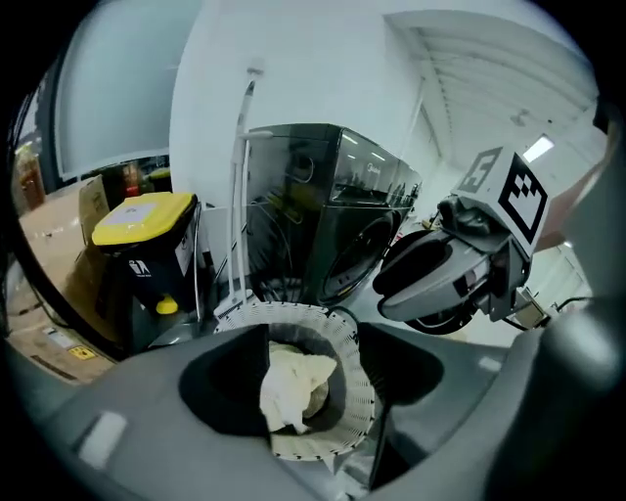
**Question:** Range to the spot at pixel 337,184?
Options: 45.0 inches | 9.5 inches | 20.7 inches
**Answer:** 9.5 inches

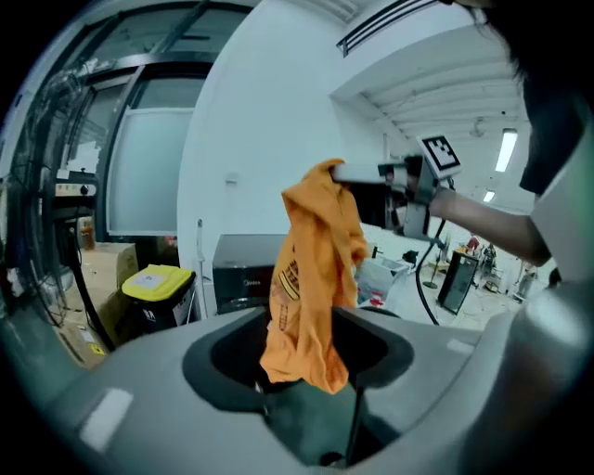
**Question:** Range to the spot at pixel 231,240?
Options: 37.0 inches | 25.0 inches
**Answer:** 25.0 inches

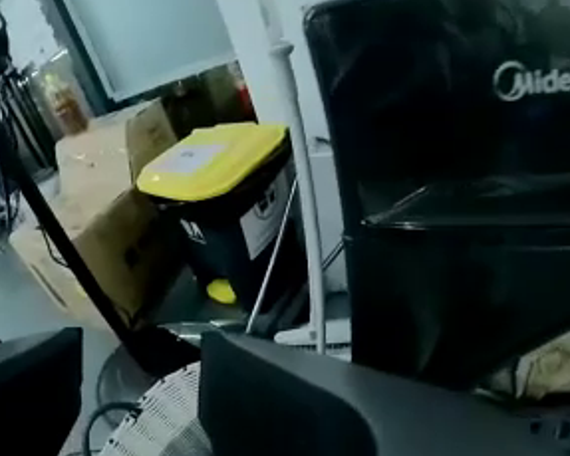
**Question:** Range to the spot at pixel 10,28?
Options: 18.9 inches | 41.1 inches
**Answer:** 41.1 inches

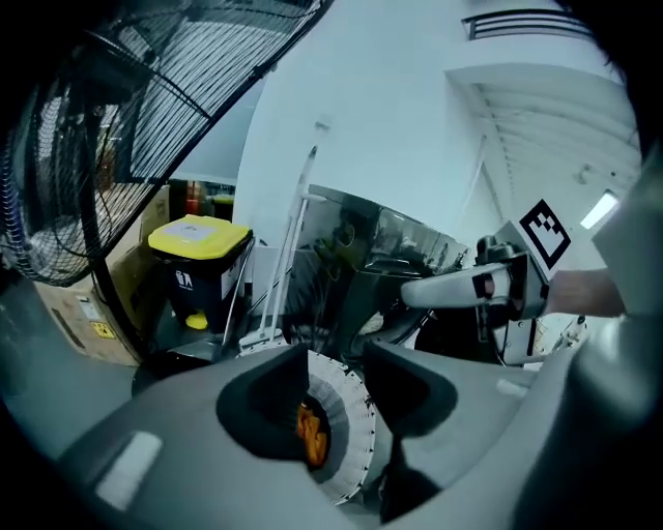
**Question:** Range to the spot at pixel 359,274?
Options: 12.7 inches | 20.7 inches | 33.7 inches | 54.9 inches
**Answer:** 12.7 inches

